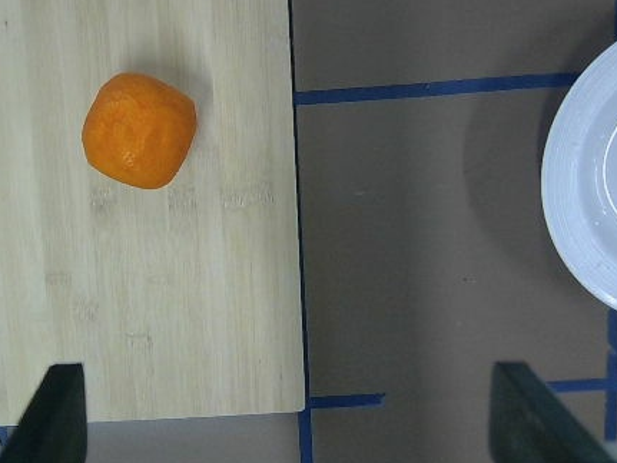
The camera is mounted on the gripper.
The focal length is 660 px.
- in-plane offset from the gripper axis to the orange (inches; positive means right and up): (-2.7, 1.6)
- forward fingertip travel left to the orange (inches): 9.9
